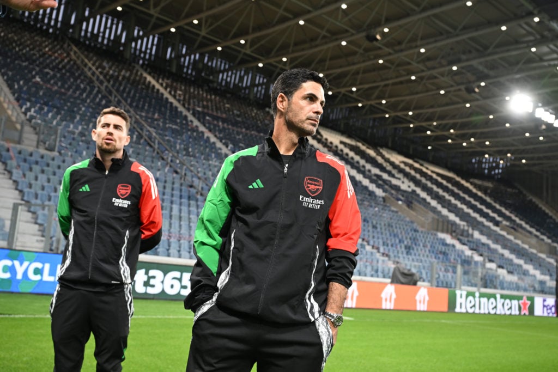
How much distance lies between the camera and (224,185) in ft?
7.96

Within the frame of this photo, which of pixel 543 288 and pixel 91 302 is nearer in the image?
pixel 91 302

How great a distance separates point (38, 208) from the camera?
10656 mm

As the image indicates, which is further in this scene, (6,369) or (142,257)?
(142,257)

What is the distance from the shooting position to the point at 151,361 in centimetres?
579

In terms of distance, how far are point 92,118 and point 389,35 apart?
12629mm

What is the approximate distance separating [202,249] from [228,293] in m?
0.24

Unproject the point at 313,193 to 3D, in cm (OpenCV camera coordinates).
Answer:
(15, 3, 238)

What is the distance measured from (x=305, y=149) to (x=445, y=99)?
32.3 metres

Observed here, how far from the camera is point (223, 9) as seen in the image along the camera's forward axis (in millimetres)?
22750

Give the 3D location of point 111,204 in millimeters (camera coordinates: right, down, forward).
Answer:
(-1036, 115, 3445)

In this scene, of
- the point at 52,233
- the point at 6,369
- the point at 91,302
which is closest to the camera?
the point at 91,302

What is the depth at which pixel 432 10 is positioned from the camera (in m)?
19.5

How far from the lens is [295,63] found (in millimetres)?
28234

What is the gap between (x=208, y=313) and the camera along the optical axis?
226 cm

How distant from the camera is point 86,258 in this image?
3307mm

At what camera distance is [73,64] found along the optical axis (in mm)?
23172

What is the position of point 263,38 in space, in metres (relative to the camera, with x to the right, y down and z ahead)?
(-0.74, -7.03, 26.62)

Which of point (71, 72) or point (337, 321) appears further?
point (71, 72)

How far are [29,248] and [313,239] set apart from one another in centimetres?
967

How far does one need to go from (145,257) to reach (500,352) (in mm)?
8688

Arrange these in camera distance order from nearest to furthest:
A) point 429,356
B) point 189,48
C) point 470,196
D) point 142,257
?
point 429,356 → point 142,257 → point 189,48 → point 470,196

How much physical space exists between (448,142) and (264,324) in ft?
132
